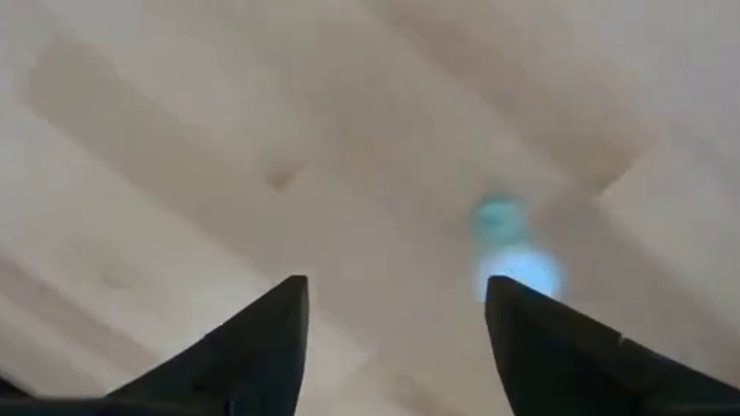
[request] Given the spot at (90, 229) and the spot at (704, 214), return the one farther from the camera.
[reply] the spot at (90, 229)
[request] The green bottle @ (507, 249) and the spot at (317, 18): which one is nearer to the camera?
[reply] the spot at (317, 18)
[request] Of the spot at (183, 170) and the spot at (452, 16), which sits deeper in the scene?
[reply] the spot at (183, 170)
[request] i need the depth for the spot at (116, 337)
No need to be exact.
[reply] around 30cm
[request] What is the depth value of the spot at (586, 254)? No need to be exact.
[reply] around 23cm
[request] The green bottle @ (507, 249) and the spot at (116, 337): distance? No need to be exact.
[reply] around 25cm
